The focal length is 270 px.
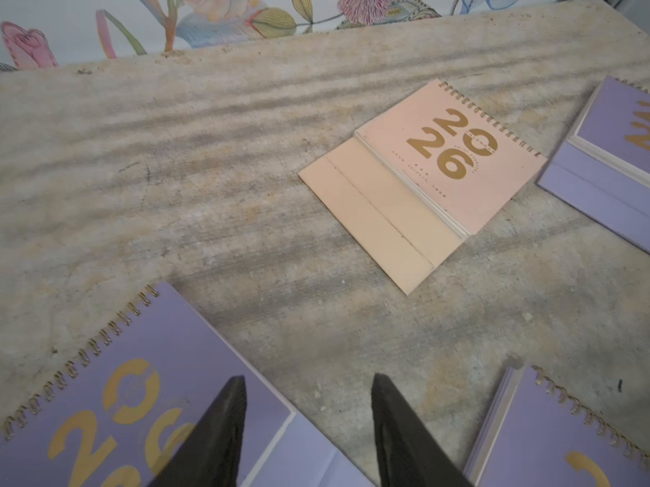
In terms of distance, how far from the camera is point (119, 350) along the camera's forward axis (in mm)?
187

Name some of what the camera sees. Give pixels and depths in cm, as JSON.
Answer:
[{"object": "lavender calendar", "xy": [176, 380], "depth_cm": 18.4}]

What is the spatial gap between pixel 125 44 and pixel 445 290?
48.1 cm

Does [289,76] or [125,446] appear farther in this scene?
[289,76]

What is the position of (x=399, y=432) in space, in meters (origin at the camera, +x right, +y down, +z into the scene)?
(0.019, 0.045, 0.071)

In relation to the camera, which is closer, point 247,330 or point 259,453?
point 259,453

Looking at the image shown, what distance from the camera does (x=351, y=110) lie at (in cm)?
32.4

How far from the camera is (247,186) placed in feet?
0.876

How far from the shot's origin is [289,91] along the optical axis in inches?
12.92

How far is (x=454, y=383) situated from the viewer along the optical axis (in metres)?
0.210

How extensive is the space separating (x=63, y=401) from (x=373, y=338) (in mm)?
216

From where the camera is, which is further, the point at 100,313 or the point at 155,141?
the point at 155,141

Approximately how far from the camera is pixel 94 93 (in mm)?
302

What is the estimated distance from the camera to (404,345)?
0.217 metres

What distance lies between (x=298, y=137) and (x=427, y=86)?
0.551 ft

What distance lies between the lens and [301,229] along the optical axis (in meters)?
0.252

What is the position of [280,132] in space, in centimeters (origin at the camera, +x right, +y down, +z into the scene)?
(-5.0, -11.7, 30.0)

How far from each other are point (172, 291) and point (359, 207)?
0.175 metres
